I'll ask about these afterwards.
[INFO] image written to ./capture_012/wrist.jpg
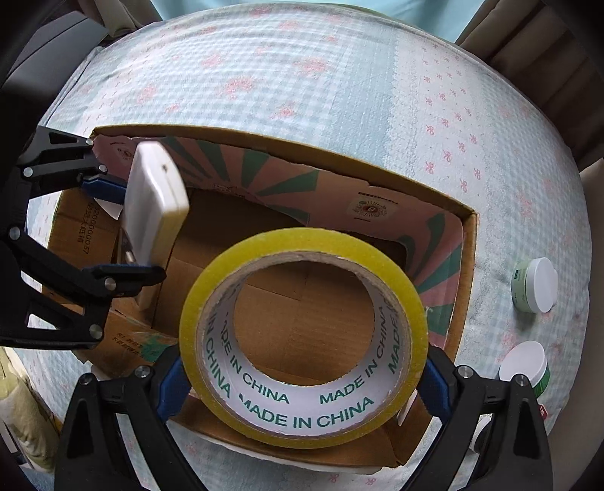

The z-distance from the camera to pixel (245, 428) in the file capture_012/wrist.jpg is eight centimetres.
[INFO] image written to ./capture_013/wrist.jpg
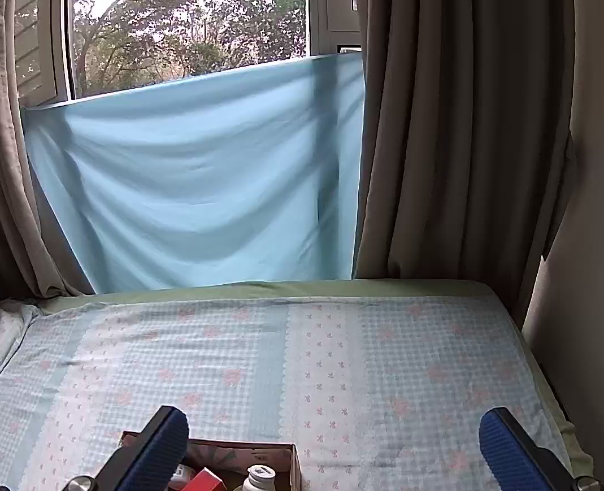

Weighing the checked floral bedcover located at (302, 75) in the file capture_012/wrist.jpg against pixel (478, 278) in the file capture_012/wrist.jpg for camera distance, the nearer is pixel (478, 278) in the file capture_012/wrist.jpg.
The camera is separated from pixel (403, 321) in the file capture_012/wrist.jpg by seven centimetres.
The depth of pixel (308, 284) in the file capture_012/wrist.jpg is nineteen centimetres.
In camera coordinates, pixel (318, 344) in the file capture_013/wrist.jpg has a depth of seventy-four centimetres.
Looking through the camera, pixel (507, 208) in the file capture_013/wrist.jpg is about eighty centimetres away.
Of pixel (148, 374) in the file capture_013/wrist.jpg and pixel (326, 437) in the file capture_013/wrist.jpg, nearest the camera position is pixel (326, 437) in the file capture_013/wrist.jpg.
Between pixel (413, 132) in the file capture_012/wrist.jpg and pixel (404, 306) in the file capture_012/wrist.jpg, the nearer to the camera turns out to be pixel (404, 306) in the file capture_012/wrist.jpg.
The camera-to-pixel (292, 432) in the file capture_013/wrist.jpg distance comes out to fifty-six centimetres.
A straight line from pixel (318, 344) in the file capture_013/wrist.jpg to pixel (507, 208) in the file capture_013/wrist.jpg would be sixty centimetres long.
